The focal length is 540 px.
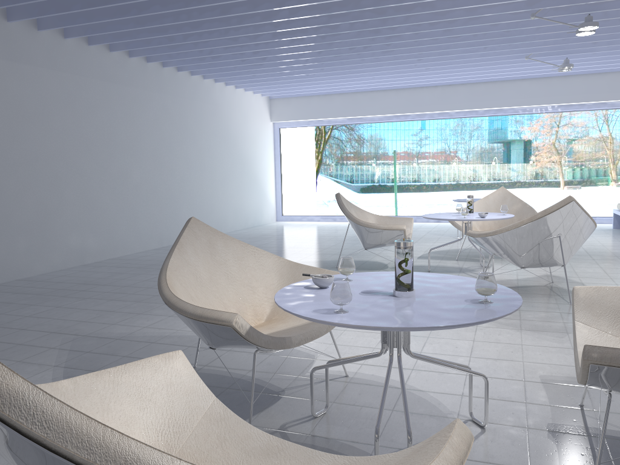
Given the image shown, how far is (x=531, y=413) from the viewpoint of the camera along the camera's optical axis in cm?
209

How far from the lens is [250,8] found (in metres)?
4.97

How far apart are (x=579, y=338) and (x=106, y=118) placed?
5.82 m

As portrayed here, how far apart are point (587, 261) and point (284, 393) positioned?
4288 mm

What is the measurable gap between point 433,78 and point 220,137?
3632 mm

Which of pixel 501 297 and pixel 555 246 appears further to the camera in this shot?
pixel 555 246

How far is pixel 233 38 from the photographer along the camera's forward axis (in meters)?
6.20

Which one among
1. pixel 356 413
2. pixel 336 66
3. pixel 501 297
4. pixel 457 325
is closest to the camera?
pixel 457 325

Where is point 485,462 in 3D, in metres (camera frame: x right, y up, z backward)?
(0.57, -0.75, -1.75)

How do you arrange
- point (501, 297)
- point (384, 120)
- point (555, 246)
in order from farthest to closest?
point (384, 120)
point (555, 246)
point (501, 297)

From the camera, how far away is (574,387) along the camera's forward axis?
2.33 metres

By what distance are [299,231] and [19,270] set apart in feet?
15.1

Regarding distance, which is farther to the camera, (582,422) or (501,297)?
(582,422)

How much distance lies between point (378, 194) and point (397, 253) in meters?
10.3

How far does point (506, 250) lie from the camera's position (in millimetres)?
3978

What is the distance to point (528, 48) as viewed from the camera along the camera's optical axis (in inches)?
265

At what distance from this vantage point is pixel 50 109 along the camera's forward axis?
18.3 feet

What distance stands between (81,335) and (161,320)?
508mm

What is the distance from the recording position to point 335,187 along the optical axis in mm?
12249

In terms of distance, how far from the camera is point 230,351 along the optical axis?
292 cm

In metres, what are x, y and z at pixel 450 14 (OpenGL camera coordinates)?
(1.40, 2.17, -5.36)

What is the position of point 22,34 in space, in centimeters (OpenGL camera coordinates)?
(-281, 194, -524)

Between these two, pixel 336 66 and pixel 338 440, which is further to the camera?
pixel 336 66
